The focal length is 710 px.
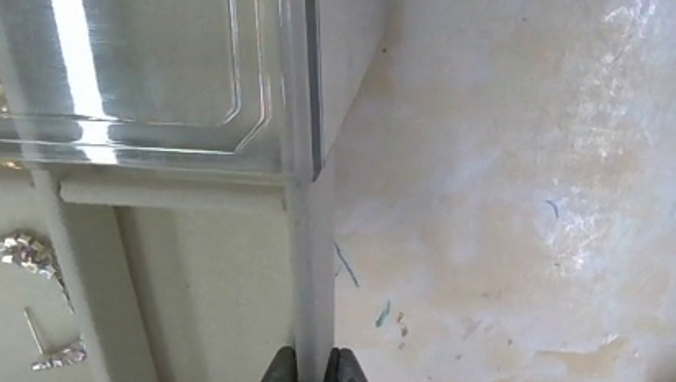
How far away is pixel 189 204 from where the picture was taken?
0.392 feet

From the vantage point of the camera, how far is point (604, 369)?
0.229m

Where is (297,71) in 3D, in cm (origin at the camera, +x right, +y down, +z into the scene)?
(-0.6, -1.7, 10.3)

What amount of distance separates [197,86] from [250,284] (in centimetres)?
4.2

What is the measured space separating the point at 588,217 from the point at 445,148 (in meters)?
0.047

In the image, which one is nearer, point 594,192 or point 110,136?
point 110,136

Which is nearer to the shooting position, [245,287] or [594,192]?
[245,287]

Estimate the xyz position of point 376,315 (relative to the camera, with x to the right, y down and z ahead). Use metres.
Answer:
(0.013, 0.042, 0.233)

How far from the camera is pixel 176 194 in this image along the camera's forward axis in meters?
0.119

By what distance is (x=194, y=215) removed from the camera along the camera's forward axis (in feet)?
0.446

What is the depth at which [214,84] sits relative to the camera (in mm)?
123

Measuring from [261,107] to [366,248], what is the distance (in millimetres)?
107

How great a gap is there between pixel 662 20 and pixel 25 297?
16.5cm

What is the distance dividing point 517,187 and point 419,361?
0.234 ft

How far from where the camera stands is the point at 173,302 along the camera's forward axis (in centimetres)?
14.8

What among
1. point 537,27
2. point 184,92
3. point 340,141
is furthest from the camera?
point 340,141

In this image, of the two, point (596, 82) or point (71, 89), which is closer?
point (71, 89)

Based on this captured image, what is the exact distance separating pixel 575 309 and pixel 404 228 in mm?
60

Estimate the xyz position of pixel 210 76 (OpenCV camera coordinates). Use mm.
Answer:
(-22, -19, 123)

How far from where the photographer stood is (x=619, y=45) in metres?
0.187

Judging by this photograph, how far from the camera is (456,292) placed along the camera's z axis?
22.5 cm

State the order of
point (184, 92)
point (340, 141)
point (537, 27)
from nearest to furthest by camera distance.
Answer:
point (184, 92), point (537, 27), point (340, 141)

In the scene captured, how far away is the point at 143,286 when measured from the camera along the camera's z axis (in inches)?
5.75
